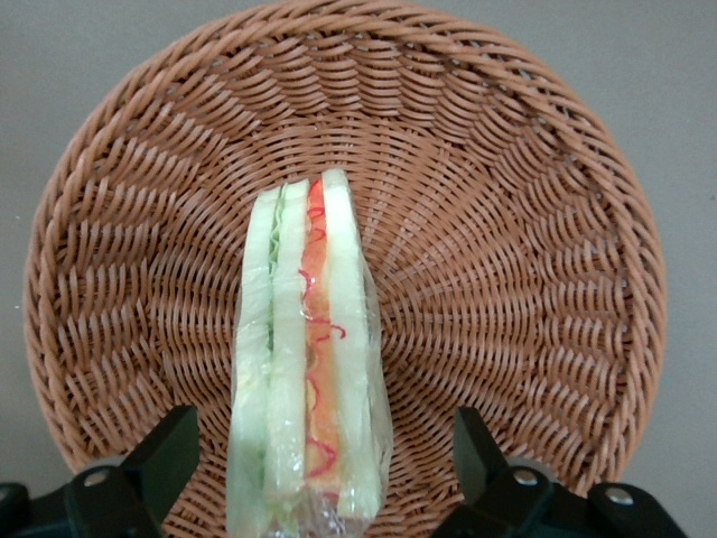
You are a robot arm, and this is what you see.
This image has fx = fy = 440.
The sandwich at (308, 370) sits 1in from the gripper's fingertips.
